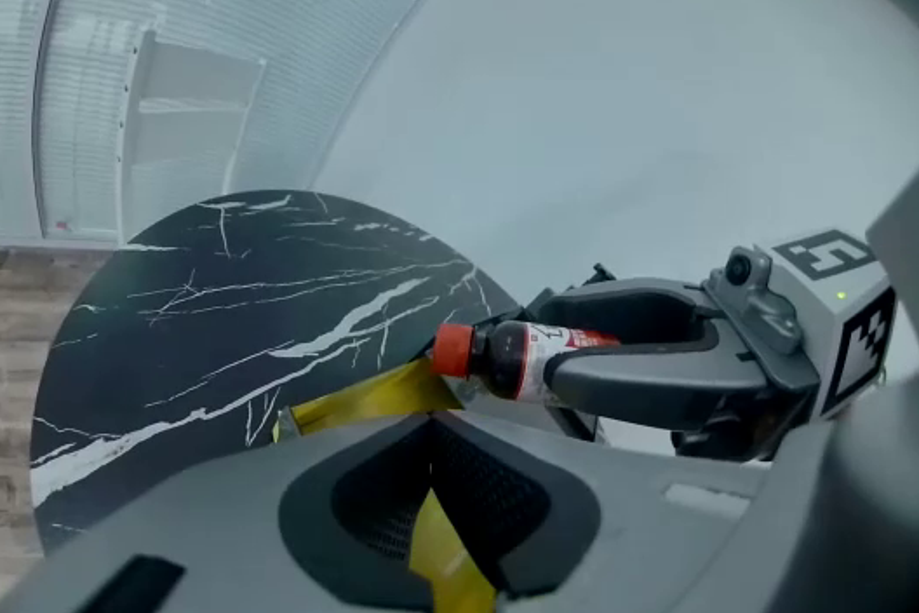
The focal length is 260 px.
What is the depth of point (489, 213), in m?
0.803
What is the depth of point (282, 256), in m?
0.284
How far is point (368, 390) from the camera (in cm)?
20.2
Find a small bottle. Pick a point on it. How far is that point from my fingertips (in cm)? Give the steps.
Where the fingertips would meet: at (451, 397), depth ≈ 11.0 cm
Small bottle: at (509, 357), depth ≈ 12.2 cm
Ahead = object depth - fingertip depth = 12.2 - 11.0 = 1.2 cm
Right of the fingertips ≈ 2.9 cm
Down from the fingertips ≈ -1.4 cm
Straight-line distance = √(ahead² + right² + down²) = √(1.2² + 2.9² + (-1.4)²) = 3.4 cm
